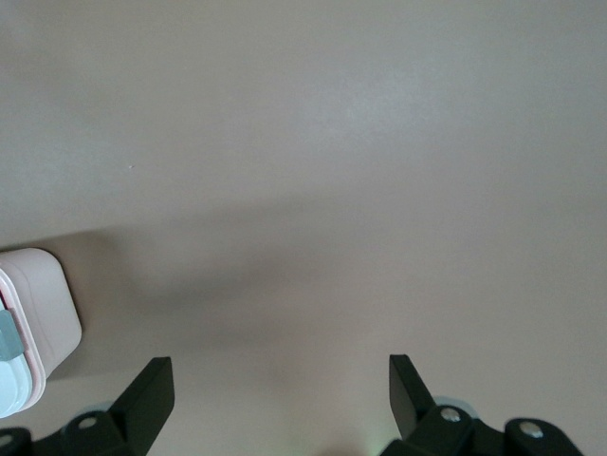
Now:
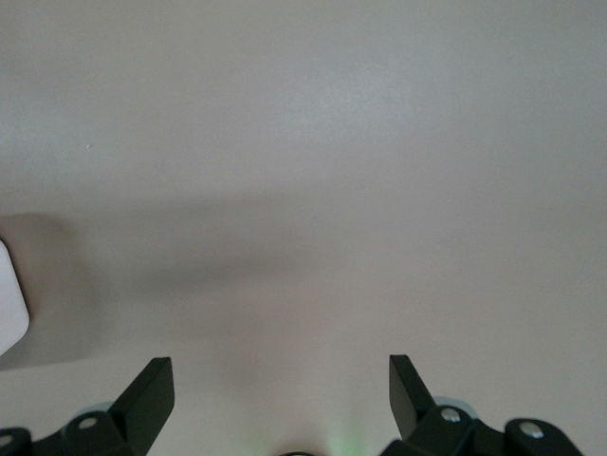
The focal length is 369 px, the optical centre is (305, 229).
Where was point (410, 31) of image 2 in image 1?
[433, 38]
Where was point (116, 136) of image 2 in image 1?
[155, 156]
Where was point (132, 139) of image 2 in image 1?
[170, 158]
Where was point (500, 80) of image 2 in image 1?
[528, 79]
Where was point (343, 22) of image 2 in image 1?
[367, 34]
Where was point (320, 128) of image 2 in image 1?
[348, 138]
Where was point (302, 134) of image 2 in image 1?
[331, 144]
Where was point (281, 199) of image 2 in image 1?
[313, 209]
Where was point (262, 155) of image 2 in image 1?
[293, 166]
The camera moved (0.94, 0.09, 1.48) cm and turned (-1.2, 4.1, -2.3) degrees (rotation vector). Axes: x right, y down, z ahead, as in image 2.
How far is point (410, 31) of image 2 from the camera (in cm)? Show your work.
Match in image 1: (433, 38)
Lens distortion: small
With the camera's turn undone = (433, 38) rotated by (1.2, -4.1, 2.3) degrees = (413, 37)
Disparity in y = 37 - 31 = 6 px, too small to triangulate
Depth ≈ 52.3 cm
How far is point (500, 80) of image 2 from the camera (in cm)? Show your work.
Match in image 1: (528, 79)
Lens distortion: small
With the camera's turn undone = (528, 79) rotated by (1.2, -4.1, 2.3) degrees = (501, 84)
Disparity in y = 84 - 80 = 4 px, too small to triangulate
Depth ≈ 54.1 cm
